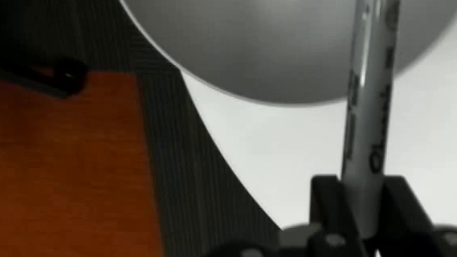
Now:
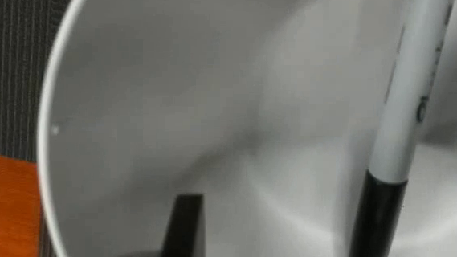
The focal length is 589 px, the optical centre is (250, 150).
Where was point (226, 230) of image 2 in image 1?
out of view
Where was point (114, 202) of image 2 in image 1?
out of view
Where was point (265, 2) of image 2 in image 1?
out of view
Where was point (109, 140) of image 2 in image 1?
out of view
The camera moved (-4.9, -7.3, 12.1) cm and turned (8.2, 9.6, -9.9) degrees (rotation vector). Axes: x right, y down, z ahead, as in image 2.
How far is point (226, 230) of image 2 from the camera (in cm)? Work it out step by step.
In image 1: out of view, so can't triangulate
Depth by eye: about 19.7 cm
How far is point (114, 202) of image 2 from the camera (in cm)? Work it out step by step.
In image 1: out of view, so can't triangulate
Depth by eye: about 16.6 cm
